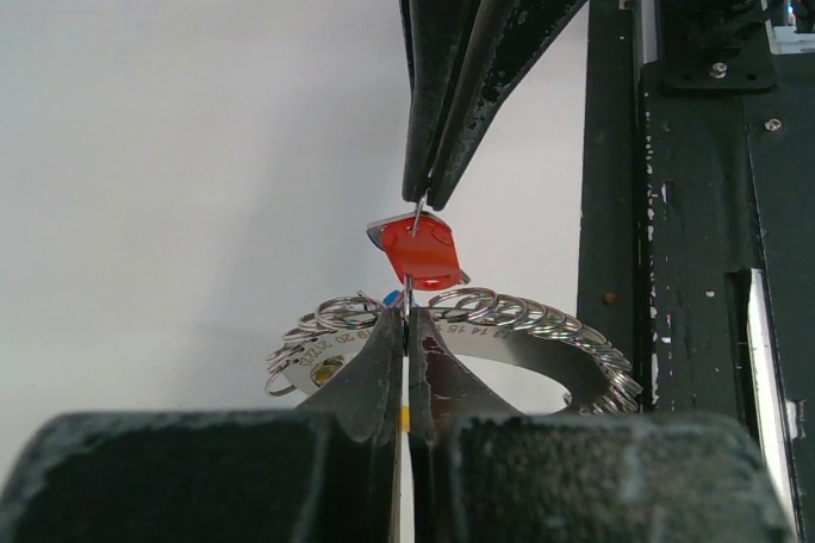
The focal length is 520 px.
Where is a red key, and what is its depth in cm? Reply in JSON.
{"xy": [421, 254], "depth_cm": 15.7}
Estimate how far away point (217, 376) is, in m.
0.32
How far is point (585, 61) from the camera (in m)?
0.39
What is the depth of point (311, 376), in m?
0.17
